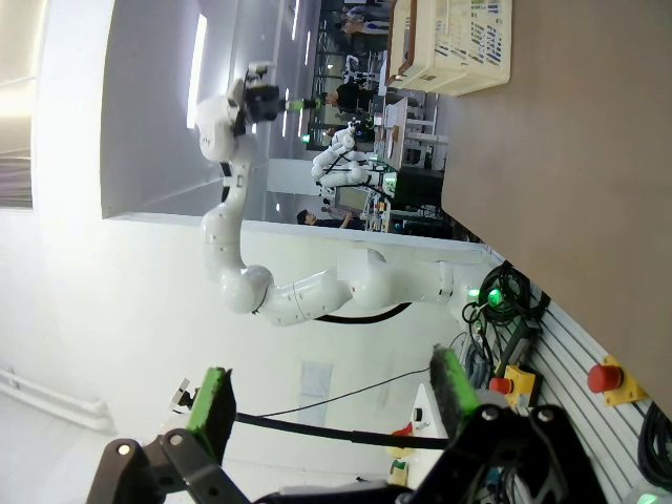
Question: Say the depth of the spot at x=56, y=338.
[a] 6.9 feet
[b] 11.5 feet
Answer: [a]

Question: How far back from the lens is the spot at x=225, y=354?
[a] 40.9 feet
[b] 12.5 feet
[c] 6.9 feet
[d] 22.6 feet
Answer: [c]

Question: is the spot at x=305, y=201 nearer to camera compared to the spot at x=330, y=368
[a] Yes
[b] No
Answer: [b]

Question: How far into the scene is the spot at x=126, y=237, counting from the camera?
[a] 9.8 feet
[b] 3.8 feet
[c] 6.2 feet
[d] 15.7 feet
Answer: [c]

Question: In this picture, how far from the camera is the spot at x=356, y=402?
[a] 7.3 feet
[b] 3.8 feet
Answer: [a]

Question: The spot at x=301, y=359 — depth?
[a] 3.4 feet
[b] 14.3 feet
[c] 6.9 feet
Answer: [c]

